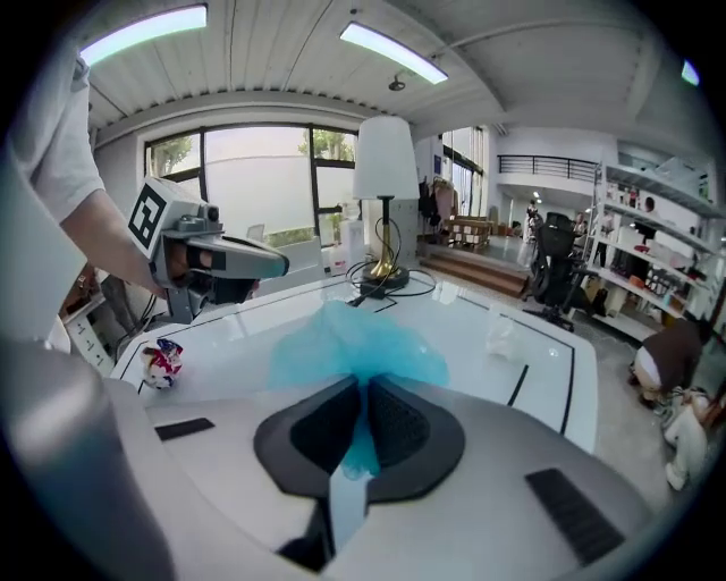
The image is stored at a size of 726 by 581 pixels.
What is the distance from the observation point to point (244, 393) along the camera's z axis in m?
0.176

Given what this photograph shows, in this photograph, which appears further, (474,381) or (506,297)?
(506,297)

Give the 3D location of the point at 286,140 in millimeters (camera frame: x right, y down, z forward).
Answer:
(-1293, -2369, 2074)

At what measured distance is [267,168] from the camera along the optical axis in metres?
2.122

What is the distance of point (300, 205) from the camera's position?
262.2cm

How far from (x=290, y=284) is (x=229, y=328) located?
1.692ft

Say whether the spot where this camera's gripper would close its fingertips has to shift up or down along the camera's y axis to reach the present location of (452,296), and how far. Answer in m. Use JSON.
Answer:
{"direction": "up", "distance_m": 0.031}

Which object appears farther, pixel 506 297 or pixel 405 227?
pixel 405 227

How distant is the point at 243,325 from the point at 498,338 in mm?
499

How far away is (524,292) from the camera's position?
6.431ft

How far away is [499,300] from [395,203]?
2.232m

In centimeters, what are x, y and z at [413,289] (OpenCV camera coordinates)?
(11.9, 0.5, 43.2)

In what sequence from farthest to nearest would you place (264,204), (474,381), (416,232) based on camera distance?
(416,232), (264,204), (474,381)

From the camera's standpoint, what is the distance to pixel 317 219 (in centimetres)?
282.1

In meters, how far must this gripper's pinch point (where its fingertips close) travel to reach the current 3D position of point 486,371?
0.205

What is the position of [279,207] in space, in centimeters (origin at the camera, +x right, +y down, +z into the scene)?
(-142.9, -132.1, 245.9)

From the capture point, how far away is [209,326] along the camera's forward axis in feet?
1.013

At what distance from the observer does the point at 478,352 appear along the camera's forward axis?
230 mm

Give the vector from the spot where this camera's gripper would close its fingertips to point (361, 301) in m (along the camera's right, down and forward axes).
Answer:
(-0.006, -0.023, 0.272)

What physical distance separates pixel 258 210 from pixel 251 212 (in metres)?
0.113

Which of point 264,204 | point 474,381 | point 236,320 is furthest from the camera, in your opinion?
point 264,204

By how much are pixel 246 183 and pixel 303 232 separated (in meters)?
1.221

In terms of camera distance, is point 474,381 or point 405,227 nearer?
point 474,381

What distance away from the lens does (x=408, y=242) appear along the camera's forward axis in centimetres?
327.2

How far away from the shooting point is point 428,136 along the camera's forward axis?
2.709 m

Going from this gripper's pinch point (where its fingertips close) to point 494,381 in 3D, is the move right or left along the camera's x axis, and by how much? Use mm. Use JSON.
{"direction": "right", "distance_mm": 175}

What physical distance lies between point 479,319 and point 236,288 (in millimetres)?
411
